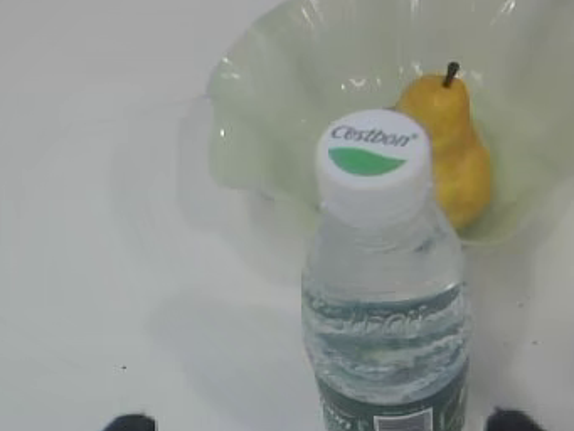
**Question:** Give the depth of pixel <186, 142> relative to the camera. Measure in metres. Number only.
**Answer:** 0.509

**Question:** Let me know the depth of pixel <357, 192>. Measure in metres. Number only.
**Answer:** 0.222

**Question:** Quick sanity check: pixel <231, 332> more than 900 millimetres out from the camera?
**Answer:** No

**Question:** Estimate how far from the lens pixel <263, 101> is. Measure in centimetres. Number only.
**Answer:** 46.8

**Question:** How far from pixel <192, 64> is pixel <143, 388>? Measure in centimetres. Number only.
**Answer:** 24.4

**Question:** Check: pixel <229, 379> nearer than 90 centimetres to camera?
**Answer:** Yes

